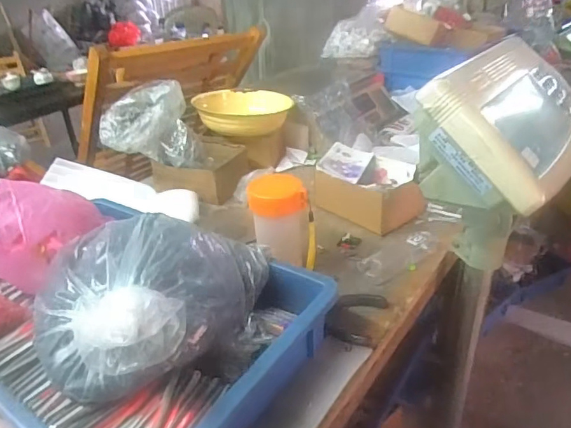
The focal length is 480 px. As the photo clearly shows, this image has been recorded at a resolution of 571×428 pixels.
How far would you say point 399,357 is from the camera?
992 mm

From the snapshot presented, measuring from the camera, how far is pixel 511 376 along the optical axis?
4.044ft

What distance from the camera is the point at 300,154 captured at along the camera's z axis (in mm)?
983

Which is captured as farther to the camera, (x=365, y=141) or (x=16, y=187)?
(x=365, y=141)

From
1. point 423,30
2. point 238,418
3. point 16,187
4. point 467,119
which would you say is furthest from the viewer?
point 423,30

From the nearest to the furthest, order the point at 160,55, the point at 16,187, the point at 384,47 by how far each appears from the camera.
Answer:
the point at 16,187
the point at 160,55
the point at 384,47

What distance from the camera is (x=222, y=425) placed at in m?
0.372

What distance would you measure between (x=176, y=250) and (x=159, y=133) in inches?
16.56

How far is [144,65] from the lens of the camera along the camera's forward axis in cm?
112.6

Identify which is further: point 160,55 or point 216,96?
point 160,55

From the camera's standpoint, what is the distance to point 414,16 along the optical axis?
4.222ft

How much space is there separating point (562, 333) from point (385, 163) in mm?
943

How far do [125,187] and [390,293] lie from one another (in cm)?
46.6

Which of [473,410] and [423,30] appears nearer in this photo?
[473,410]

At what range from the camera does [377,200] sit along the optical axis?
70.2 cm

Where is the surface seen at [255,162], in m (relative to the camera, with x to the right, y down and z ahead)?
(-0.060, -0.103, 0.948)

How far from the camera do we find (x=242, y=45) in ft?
4.067

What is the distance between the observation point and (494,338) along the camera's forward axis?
1430mm

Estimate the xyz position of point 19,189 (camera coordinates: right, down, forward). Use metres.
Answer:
(-0.282, -0.026, 0.503)

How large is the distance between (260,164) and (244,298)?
0.502m

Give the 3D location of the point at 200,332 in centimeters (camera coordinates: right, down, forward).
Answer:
(-7.4, 10.4, 41.5)

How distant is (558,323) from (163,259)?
4.460ft

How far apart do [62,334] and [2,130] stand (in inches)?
30.33
